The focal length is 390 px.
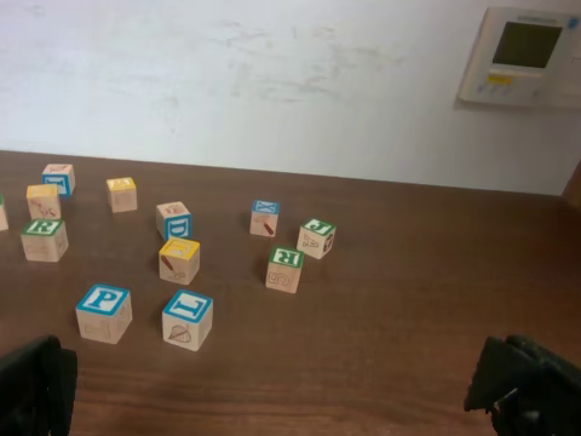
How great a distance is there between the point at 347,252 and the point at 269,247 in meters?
0.09

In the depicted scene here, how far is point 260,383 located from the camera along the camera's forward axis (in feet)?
0.94

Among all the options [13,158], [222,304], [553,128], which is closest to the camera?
[222,304]

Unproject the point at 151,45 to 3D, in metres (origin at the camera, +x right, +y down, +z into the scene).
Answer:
(-0.194, -0.241, 0.532)

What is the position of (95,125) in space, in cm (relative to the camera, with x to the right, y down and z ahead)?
(-29.9, -14.2, 57.4)

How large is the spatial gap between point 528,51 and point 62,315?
27.33 inches

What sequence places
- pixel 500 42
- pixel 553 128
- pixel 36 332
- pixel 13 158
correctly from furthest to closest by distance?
1. pixel 553 128
2. pixel 500 42
3. pixel 13 158
4. pixel 36 332

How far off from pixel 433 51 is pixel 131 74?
1.454ft

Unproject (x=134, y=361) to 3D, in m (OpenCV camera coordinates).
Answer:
(-0.116, 0.107, 0.284)

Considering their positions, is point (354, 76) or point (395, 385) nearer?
point (395, 385)

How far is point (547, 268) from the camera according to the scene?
49.9cm

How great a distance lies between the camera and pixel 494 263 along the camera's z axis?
1.612 feet

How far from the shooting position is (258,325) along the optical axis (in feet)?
1.11

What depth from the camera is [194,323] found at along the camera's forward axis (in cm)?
28.6

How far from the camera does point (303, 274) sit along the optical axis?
1.349 ft

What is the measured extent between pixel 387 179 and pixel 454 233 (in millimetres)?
170

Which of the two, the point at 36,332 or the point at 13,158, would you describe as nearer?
the point at 36,332

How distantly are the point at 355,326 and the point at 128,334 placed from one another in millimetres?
193

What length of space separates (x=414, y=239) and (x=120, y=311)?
14.42 inches

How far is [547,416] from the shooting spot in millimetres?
72

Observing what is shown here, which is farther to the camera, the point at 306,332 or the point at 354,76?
the point at 354,76

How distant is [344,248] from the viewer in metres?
0.47

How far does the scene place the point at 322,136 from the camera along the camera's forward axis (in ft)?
2.07
